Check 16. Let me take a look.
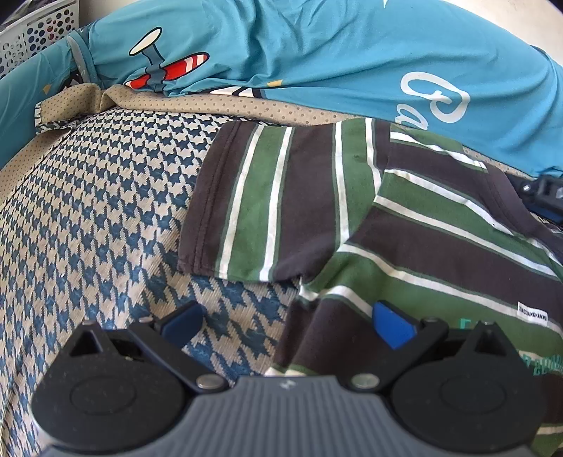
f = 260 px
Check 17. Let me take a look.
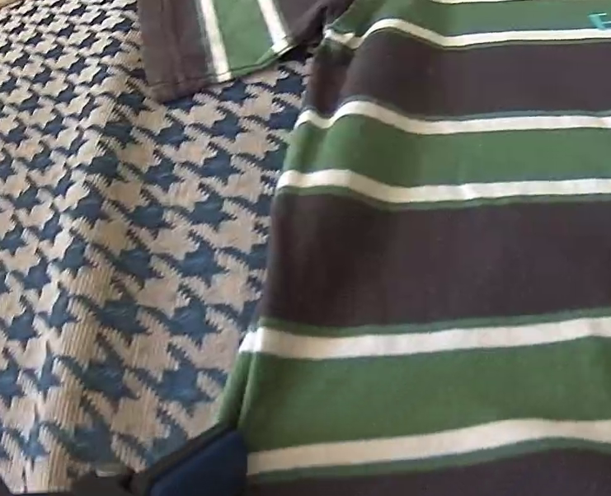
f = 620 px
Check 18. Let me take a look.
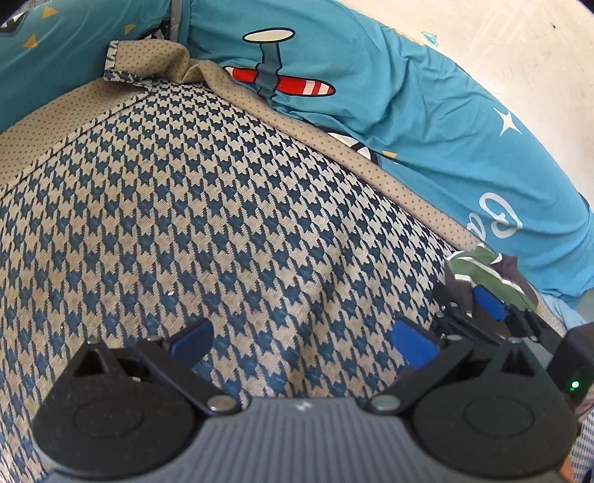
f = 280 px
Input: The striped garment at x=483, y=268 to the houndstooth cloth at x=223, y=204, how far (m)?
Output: 0.285 metres.
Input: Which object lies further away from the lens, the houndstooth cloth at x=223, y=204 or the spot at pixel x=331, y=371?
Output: The houndstooth cloth at x=223, y=204.
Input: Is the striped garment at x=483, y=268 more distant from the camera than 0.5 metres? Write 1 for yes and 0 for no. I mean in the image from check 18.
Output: 0
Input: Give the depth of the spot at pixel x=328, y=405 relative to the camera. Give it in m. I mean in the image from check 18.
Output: 0.060 metres.
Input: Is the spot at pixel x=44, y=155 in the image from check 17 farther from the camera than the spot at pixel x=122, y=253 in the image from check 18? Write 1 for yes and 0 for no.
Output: 1
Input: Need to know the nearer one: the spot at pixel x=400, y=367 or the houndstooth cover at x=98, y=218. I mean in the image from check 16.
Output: The spot at pixel x=400, y=367.
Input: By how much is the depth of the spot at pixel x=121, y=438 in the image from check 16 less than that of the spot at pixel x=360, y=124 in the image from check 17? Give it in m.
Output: 0.170 metres.
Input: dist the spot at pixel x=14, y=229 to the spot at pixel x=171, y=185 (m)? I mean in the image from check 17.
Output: 0.076 metres.
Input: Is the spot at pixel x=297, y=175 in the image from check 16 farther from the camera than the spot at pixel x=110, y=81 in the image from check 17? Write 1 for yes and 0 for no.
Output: 0
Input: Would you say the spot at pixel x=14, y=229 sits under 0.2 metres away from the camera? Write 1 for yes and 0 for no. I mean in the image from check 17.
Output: 0
